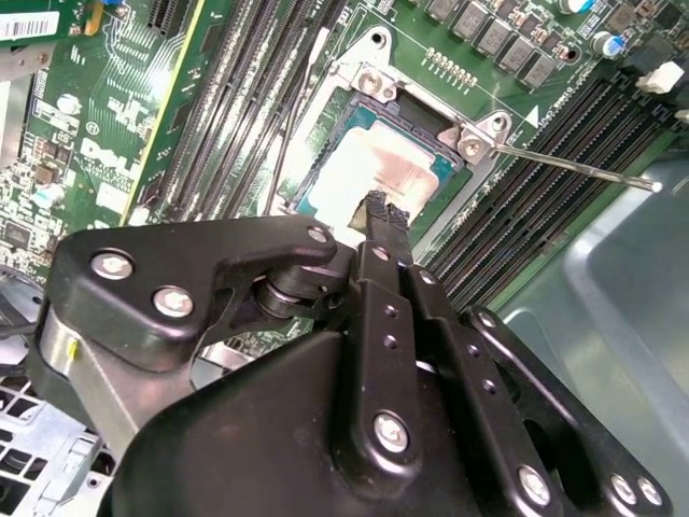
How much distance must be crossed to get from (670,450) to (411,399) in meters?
0.101

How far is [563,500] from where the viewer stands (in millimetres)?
67

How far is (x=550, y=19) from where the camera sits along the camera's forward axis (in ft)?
0.474

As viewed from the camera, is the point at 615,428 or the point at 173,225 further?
the point at 615,428

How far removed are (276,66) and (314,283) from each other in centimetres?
9.1

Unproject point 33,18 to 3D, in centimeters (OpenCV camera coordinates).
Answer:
(-8.6, -6.6, 11.8)

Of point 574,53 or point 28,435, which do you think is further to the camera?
point 28,435

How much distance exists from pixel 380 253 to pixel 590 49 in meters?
0.109

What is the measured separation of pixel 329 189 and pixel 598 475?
12.9 centimetres

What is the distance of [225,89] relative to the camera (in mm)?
160

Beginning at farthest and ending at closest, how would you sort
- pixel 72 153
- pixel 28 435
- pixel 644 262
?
pixel 28 435 → pixel 72 153 → pixel 644 262

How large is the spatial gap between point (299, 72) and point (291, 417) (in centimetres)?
13.0

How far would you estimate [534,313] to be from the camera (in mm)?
194

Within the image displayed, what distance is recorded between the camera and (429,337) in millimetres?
102

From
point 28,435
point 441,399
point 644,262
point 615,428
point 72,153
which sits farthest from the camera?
point 28,435

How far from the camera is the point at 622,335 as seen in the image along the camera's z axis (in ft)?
0.493

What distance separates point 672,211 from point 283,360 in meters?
0.161

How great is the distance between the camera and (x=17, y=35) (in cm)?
11.6

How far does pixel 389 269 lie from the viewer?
11.6 centimetres

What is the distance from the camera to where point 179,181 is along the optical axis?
0.179 m

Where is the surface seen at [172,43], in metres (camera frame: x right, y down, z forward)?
(-0.062, -0.078, 0.155)

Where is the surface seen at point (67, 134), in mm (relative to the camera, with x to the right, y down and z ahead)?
(-114, -51, 175)

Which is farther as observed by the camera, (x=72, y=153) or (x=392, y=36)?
(x=72, y=153)
